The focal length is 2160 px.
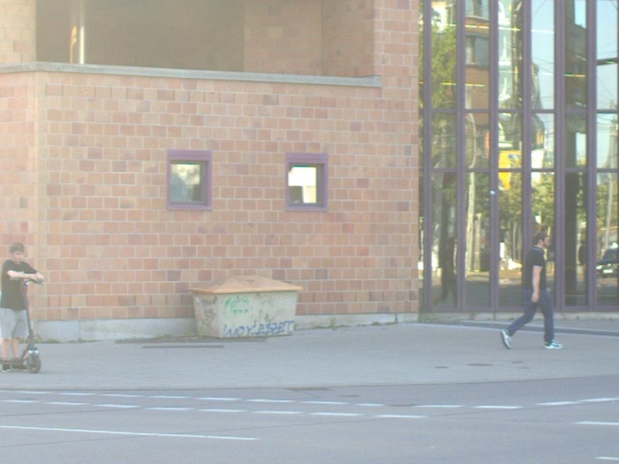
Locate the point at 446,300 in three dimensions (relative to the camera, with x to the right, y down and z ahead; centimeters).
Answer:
(253, 124, 3983)

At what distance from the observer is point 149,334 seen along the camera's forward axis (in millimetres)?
35575

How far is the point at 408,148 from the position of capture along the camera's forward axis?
127 ft

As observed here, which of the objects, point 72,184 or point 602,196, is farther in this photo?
point 602,196

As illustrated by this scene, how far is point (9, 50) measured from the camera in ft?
118

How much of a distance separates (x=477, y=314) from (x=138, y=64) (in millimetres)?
9199

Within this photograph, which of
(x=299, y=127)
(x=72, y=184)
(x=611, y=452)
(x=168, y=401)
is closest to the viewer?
(x=611, y=452)

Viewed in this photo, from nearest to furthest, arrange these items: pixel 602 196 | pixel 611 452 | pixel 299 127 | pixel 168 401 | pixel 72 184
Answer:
pixel 611 452
pixel 168 401
pixel 72 184
pixel 299 127
pixel 602 196

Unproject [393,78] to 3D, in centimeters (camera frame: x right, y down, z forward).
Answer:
(148, -271, 3853)

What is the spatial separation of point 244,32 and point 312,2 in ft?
5.03

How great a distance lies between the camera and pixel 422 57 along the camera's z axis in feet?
128

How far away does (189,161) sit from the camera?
119ft

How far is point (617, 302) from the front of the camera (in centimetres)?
4007

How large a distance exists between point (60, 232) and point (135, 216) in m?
1.39

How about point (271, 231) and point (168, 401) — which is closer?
point (168, 401)

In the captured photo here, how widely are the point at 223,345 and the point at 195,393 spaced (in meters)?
9.15

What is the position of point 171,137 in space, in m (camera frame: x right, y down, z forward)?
(-2.30, -1.56, 36.07)

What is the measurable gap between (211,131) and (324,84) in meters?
2.46

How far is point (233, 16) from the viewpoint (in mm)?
40932

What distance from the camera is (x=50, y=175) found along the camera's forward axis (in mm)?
34956

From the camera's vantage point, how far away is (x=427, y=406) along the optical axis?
21470 mm

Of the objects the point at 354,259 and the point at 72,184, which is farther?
the point at 354,259

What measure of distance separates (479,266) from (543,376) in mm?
12673
